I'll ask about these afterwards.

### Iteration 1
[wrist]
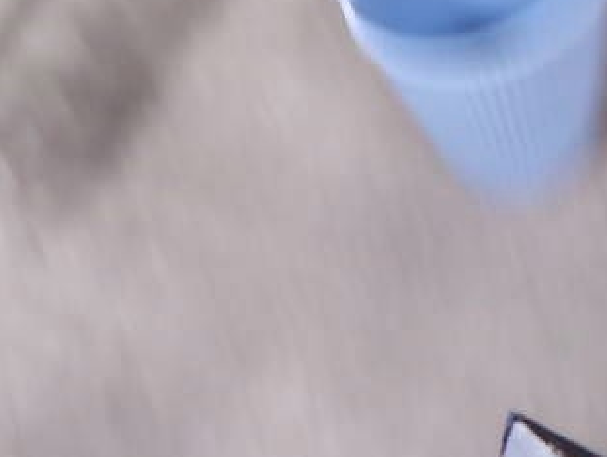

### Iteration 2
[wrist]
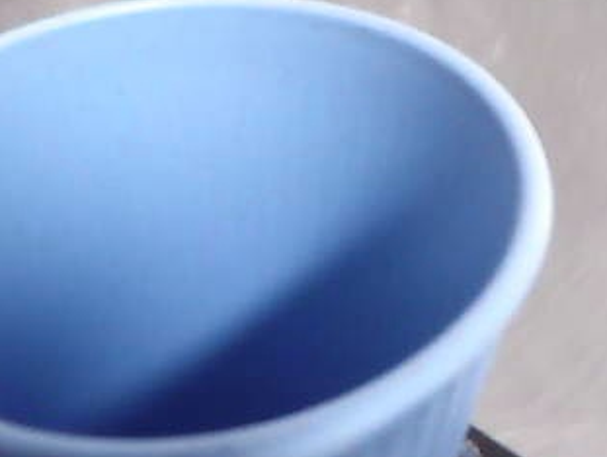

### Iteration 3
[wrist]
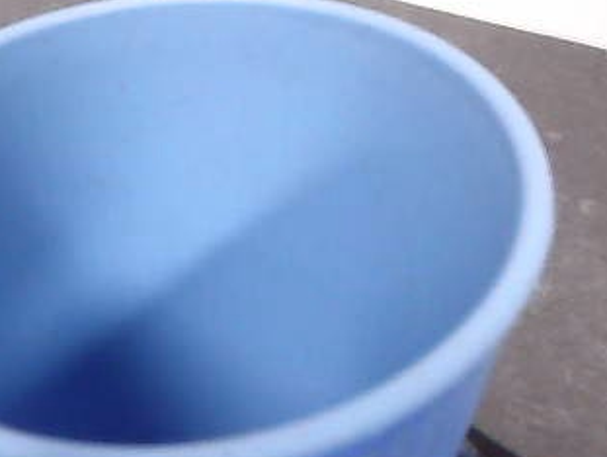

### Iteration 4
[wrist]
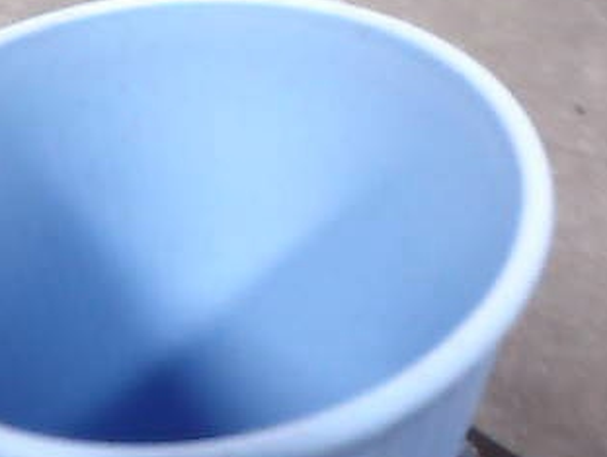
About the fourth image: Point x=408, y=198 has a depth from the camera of 11 centimeters.
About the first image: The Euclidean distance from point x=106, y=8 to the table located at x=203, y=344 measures 21 centimeters.
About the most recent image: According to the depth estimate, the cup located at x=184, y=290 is 14 centimeters from the camera.
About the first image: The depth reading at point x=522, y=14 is 32 centimeters.
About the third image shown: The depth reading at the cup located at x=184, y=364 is 15 centimeters.
